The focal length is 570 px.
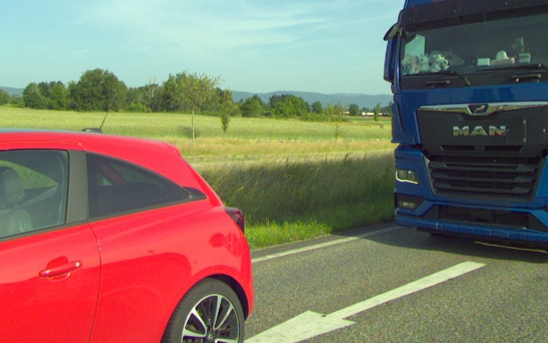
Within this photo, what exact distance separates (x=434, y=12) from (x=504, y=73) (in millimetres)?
1232

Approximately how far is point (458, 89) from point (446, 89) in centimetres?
15

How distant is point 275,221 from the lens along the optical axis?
10.3 meters

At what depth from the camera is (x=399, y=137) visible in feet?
26.5

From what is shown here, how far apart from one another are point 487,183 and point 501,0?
2.14m

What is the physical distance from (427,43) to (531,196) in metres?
2.89

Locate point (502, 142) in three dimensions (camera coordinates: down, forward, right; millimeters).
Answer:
(-355, 7410, 2710)

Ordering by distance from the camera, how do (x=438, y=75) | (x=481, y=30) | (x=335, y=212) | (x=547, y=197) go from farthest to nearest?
(x=335, y=212) → (x=481, y=30) → (x=438, y=75) → (x=547, y=197)

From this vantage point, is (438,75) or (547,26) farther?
(547,26)

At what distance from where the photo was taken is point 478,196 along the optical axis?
743 centimetres

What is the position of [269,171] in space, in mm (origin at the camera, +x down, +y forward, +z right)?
(-16, 17252, -181)

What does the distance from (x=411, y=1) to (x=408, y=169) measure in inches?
88.2

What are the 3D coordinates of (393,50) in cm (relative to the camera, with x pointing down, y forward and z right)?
(-168, 843, 168)

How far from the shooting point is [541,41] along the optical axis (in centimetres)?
889

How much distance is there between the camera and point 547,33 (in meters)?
8.90

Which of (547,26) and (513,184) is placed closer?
(513,184)

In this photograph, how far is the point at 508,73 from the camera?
7.21 metres

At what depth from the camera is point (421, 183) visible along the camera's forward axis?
7904mm

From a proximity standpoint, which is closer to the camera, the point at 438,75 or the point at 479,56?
the point at 438,75

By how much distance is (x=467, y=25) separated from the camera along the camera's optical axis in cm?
888

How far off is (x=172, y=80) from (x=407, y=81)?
2567 centimetres

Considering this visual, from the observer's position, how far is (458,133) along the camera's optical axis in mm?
7536

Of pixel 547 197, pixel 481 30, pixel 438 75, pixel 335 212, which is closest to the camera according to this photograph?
pixel 547 197
